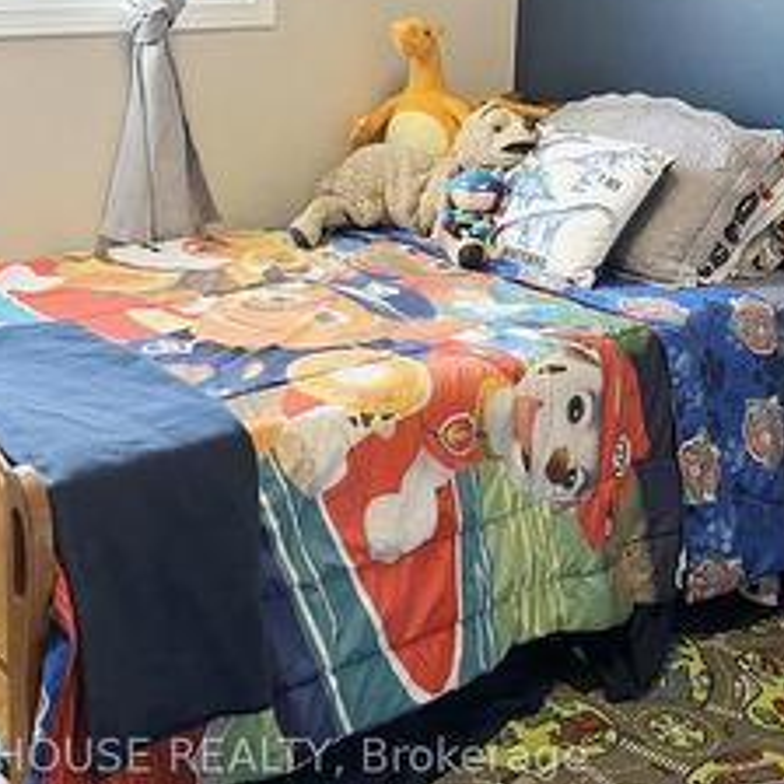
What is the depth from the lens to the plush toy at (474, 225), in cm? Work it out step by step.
Edges: (484, 166), (460, 268)
Real size across the view ≈ 24.0 cm
Size in pixels = √((484 − 460)² + (268 − 166)²) = 105 px
Focal length ≈ 1290 px
Distance from the camera = focal length × real size ÷ size in pixels = 1290 × 24.0 ÷ 105 = 294.9 cm
